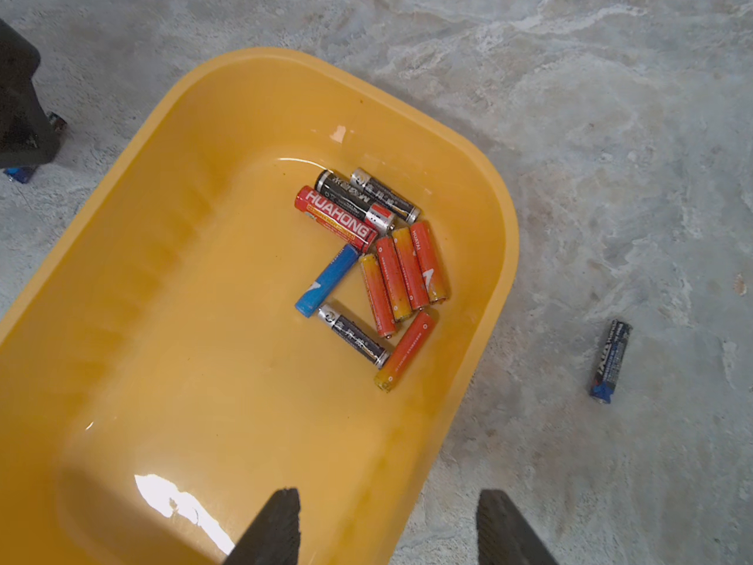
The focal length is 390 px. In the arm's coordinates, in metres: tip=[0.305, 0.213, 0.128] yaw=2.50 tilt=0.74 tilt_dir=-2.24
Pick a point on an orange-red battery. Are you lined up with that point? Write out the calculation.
Orange-red battery: pixel (421, 229)
Where the gripper would land if lowered straight down: (385, 448)
Gap right in the picture: about 0.020 m
Gap up in the picture: about 0.109 m
Picture right, in the arm's axes = (cos(yaw), sin(yaw)) = (cos(2.50), sin(2.50)) = (-0.801, 0.598)
Picture up, in the arm's axes = (-sin(yaw), cos(yaw)) = (-0.598, -0.801)
Move = gap right * picture right + gap up * picture up = 0.020 * (-0.801, 0.598) + 0.109 * (-0.598, -0.801) = (-0.081, -0.075) m
New position = tip + move = (0.305, 0.213) + (-0.081, -0.075) = (0.224, 0.138) m
Distance to move = sqrt((-0.081)^2 + (-0.075)^2) = 0.110 m
Lined up (within 0.02 m)? 0.110 >= 0.02, so no
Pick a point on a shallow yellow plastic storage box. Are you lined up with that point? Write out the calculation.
Shallow yellow plastic storage box: pixel (152, 396)
Where the gripper would land if lowered straight down: (385, 448)
Gap right in the picture: about -0.124 m
Gap up in the picture: about 0.024 m
Picture right, in the arm's axes = (cos(yaw), sin(yaw)) = (cos(2.50), sin(2.50)) = (-0.801, 0.598)
Picture up, in the arm's axes = (-sin(yaw), cos(yaw)) = (-0.598, -0.801)
Move = gap right * picture right + gap up * picture up = -0.124 * (-0.801, 0.598) + 0.024 * (-0.598, -0.801) = (0.085, -0.093) m
New position = tip + move = (0.305, 0.213) + (0.085, -0.093) = (0.390, 0.120) m
Distance to move = sqrt(0.085^2 + (-0.093)^2) = 0.126 m
Lined up (within 0.02 m)? 0.126 >= 0.02, so no
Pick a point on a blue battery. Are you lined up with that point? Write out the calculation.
Blue battery: pixel (339, 266)
Where the gripper would land if lowered straight down: (385, 448)
Gap right in the picture: about -0.026 m
Gap up in the picture: about 0.088 m
Picture right, in the arm's axes = (cos(yaw), sin(yaw)) = (cos(2.50), sin(2.50)) = (-0.801, 0.598)
Picture up, in the arm's axes = (-sin(yaw), cos(yaw)) = (-0.598, -0.801)
Move = gap right * picture right + gap up * picture up = -0.026 * (-0.801, 0.598) + 0.088 * (-0.598, -0.801) = (-0.032, -0.086) m
New position = tip + move = (0.305, 0.213) + (-0.032, -0.086) = (0.273, 0.127) m
Distance to move = sqrt((-0.032)^2 + (-0.086)^2) = 0.092 m
Lined up (within 0.02 m)? 0.092 >= 0.02, so no
